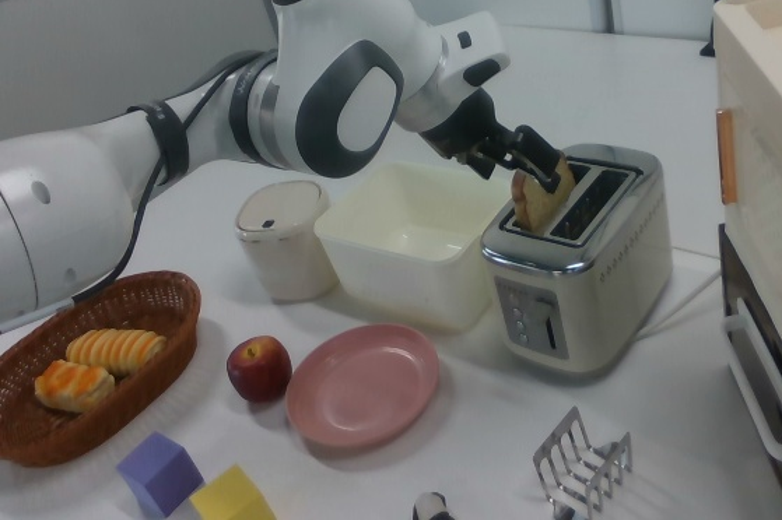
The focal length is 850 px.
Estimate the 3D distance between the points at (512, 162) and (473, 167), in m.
0.090
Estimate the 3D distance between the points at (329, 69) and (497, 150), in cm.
22.7
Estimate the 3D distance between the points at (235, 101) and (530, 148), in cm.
27.7
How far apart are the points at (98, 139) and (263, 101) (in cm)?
14.6
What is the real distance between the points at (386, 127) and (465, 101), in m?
0.120
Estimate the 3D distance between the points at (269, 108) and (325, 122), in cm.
5.4
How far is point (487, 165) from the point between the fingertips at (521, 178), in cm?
4.5
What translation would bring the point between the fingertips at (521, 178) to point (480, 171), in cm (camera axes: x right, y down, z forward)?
-4.3, -0.8, 1.7
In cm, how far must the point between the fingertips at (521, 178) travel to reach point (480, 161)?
4.9
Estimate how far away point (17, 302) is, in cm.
50.9
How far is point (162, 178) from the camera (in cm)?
68.6
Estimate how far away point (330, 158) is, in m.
0.668
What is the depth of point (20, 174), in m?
0.504
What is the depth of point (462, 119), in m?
0.782
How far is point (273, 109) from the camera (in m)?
0.669
